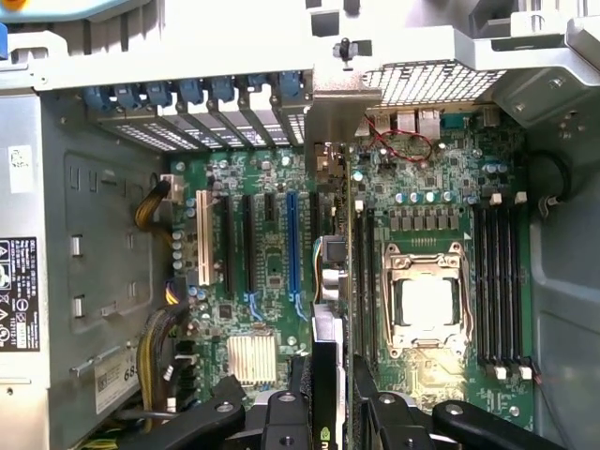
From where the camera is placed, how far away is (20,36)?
0.24 m

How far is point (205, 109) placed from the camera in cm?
23.7

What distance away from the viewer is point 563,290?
27.7 cm

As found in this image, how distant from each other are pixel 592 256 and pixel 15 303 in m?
0.36

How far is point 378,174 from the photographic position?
13.08 inches

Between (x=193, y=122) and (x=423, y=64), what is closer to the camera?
(x=423, y=64)

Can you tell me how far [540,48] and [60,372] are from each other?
323 millimetres

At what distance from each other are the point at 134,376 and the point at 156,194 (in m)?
0.15

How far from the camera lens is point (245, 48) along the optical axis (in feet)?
0.62

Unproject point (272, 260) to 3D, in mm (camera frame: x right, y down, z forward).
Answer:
(-25, 28, 342)

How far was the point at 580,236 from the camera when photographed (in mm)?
256

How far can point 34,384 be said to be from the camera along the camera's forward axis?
205mm

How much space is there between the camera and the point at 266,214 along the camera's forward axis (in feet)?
1.09

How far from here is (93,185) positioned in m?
0.25

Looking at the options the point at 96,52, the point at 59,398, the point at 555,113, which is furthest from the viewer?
the point at 96,52

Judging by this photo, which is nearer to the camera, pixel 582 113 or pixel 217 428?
pixel 217 428

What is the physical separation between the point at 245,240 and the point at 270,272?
3.8cm

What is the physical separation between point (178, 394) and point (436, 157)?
12.54 inches

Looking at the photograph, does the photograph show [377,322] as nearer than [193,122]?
No

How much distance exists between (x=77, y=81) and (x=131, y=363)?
0.21 meters

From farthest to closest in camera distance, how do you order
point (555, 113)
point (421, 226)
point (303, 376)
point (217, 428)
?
point (421, 226)
point (555, 113)
point (303, 376)
point (217, 428)

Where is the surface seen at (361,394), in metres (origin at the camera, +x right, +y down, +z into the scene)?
(0.019, 0.050, 0.110)

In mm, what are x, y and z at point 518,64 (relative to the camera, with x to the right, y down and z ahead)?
(116, -87, 192)
